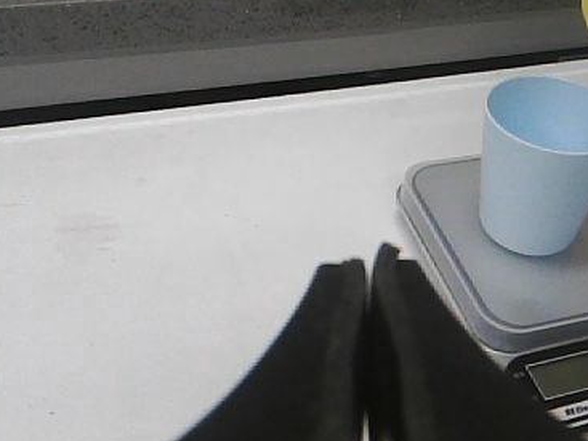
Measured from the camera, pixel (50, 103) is 23.2 inches away.
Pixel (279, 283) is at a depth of 18.7 inches.
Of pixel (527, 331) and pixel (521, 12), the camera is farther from pixel (521, 12).
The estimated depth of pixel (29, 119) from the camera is 23.4 inches.
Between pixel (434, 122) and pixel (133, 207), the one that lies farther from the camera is pixel (434, 122).
